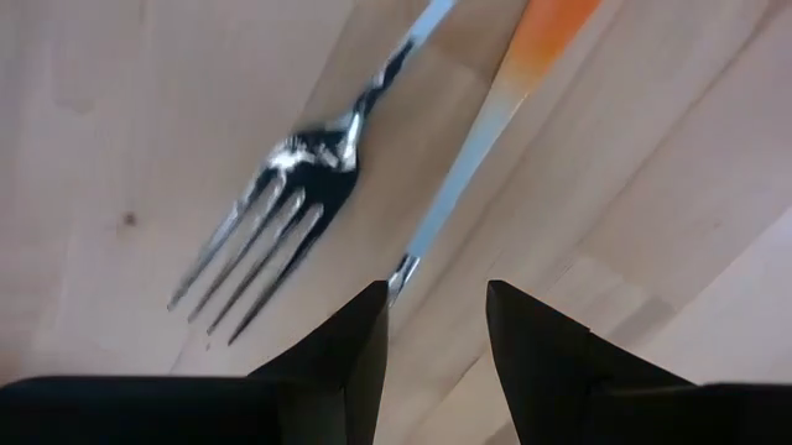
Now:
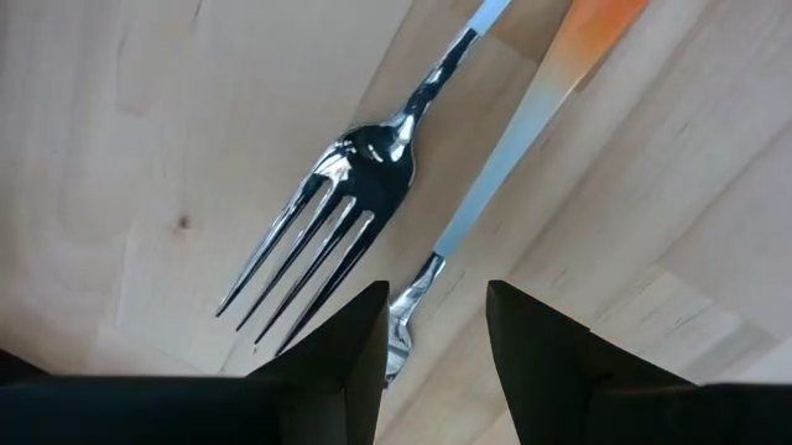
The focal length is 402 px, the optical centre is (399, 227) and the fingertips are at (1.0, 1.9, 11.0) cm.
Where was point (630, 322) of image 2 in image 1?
[557, 298]
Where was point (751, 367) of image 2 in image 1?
[655, 338]
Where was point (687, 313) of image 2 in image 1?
[603, 290]
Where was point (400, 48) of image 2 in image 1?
[345, 54]
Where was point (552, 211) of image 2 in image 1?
[487, 205]
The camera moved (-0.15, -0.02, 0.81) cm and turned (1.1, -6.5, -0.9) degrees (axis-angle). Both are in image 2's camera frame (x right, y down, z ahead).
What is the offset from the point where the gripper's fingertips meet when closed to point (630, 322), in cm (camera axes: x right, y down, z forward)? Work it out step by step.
Match in image 1: (557, 298)
Lens distortion: small, but the shift is too small to rely on once the turn is undone
Depth ≈ 11.7 cm
Right of the camera = (x − centre x) × depth / focal length = (630 − 399) × 11.7 / 402 = 6.7 cm
Down from the camera = (y − centre y) × depth / focal length = (322 − 227) × 11.7 / 402 = 2.8 cm
Offset = (right, down, depth) − fingertips = (6.7, 2.8, 11.7) − (1.0, 1.9, 11.0) = (5.7, 0.9, 0.7) cm
Between the fingers? no
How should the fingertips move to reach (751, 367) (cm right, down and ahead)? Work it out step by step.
Match in image 1: (655, 338)
Lens distortion: small
Without the rotation = (655, 338) rotated by (-1.1, 6.5, 0.9) degrees = (724, 361)
Disparity in x = 724 − 751 = -27 px
Pixels from centre = 724 − 399 = 325 px
Depth = (focal length × move right − pixels from centre × move ahead) / disparity = (402 × (-0.15) − 325 × 0.81) / (-27) = (-60.3 − 263.25) / (-27) = -323.55 / (-27) = 12.0 cm
Right of the camera ≈ 10.7 cm
Down from the camera ≈ 4.3 cm
Offset = (right, down, depth) − fingertips = (10.7, 4.3, 12.0) − (1.0, 1.9, 11.0) = (9.7, 2.4, 1.0) cm
Between the fingers? no
